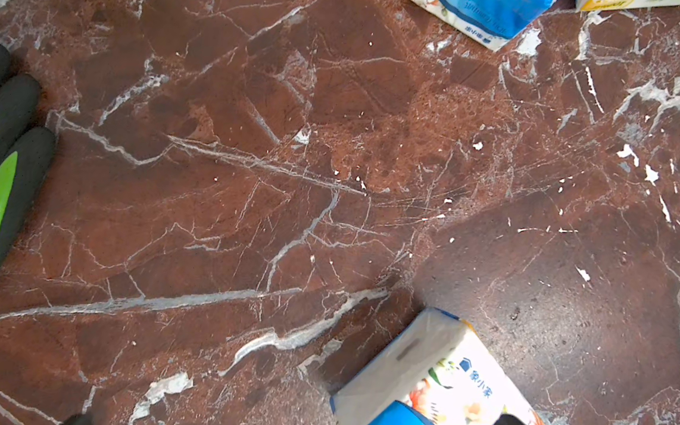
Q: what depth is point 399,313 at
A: I'd say 28.4 centimetres.
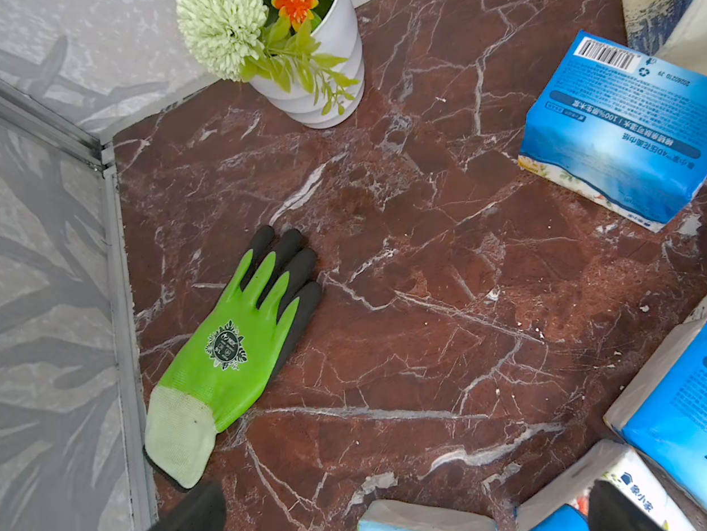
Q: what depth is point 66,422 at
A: I'd say 43.8 centimetres.
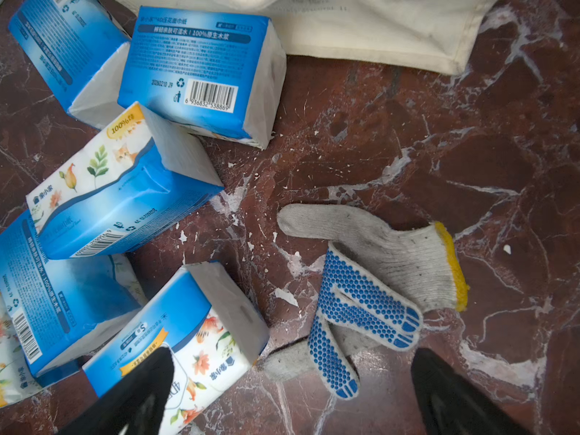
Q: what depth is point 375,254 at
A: I'd say 22.4 centimetres.
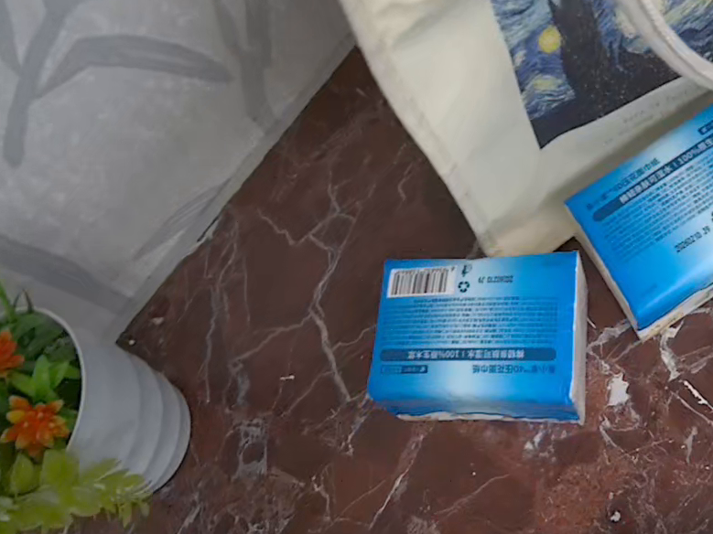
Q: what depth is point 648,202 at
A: I'd say 34.5 centimetres.
